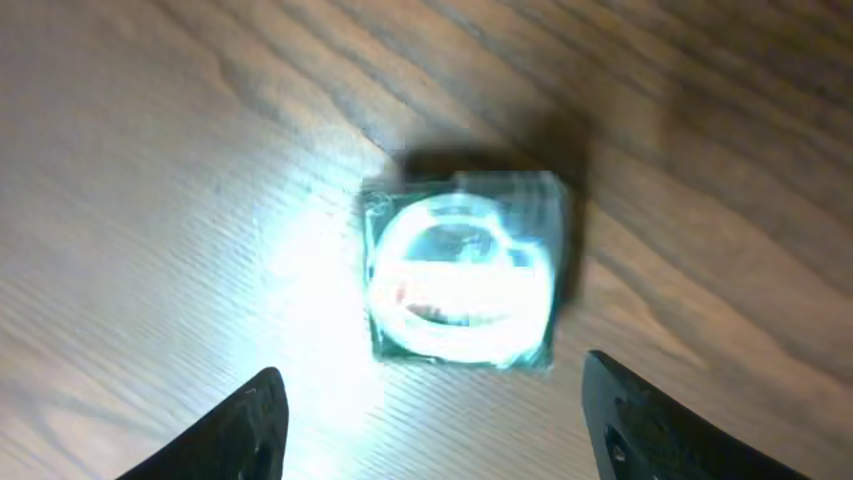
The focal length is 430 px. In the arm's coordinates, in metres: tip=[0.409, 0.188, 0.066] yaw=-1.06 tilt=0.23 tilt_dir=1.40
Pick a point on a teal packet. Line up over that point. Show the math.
Teal packet: at (467, 235)
Where the gripper would land: (449, 303)
Gap right in the image ≈ 0.004 m
Gap up in the image ≈ 0.023 m
Image right, in the arm's axes = (cos(yaw), sin(yaw)) = (cos(-1.06), sin(-1.06)) = (0.489, -0.872)
Image up, in the arm's axes = (-sin(yaw), cos(yaw)) = (0.872, 0.489)
Move = gap right · image right + gap up · image up = 0.004 · (0.489, -0.872) + 0.023 · (0.872, 0.489) = (0.022, 0.008) m
Target = tip + move = (0.409, 0.188) + (0.022, 0.008) = (0.431, 0.196) m
Length of the move = √(0.022² + 0.008²) = 0.023 m
Lined up to begin with (within 0.02 m)? 0.023 ≥ 0.02, so no
